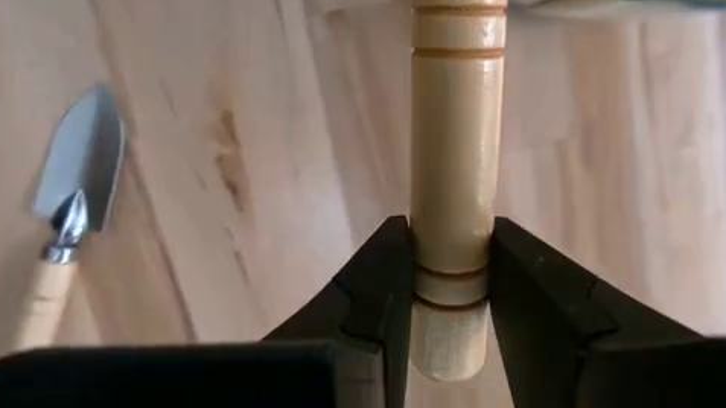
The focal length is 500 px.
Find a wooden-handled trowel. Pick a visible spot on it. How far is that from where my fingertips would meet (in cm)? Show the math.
Where the fingertips would meet: pixel (456, 238), depth ≈ 10.9 cm
Wooden-handled trowel: pixel (79, 180), depth ≈ 23.7 cm
Ahead = object depth - fingertip depth = 23.7 - 10.9 = 12.8 cm
Right of the fingertips ≈ -16.9 cm
Down from the fingertips ≈ -0.6 cm
Straight-line distance = √(ahead² + right² + down²) = √(12.8² + (-16.9)² + (-0.6)²) = 21.2 cm
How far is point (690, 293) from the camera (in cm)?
30.5
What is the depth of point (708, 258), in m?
0.30
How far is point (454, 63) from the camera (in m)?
0.09
